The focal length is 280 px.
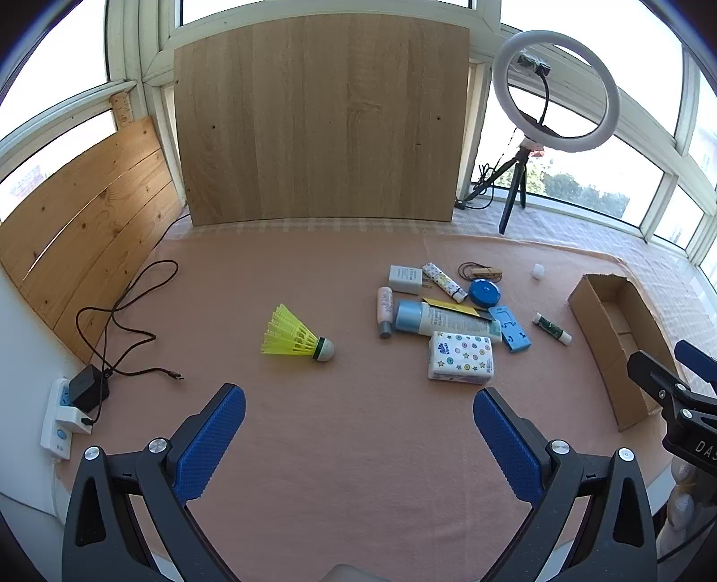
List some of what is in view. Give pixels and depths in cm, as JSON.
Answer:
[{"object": "empty cardboard box", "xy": [596, 295], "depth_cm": 31.0}, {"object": "tissue pack", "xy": [461, 358], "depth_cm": 29.0}, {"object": "blue phone stand", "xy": [511, 329], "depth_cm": 34.2}, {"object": "yellow shuttlecock", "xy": [297, 336], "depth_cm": 29.4}, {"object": "blue-capped tube", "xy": [443, 319], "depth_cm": 32.6}, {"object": "glue stick", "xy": [552, 327], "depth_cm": 33.6}]

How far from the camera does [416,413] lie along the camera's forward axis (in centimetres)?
27.6

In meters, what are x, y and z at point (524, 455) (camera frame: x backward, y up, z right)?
(-0.064, -0.046, 0.050)

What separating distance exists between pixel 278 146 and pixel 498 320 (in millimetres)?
462

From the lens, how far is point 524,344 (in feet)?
1.058

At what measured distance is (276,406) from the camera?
27.7 centimetres

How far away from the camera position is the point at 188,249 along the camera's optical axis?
45.9 centimetres

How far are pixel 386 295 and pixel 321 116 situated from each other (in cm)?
33.2

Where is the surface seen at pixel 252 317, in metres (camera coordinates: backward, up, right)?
(-0.355, -0.017, -0.146)

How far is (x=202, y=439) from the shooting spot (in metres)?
0.070

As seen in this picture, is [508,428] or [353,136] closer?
[508,428]

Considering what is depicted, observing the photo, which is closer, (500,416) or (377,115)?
(500,416)

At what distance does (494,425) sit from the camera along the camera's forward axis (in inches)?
3.38

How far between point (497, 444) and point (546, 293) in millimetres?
425

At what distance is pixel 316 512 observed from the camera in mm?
205

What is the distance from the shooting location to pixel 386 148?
17.06 inches

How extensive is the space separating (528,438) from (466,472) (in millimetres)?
215
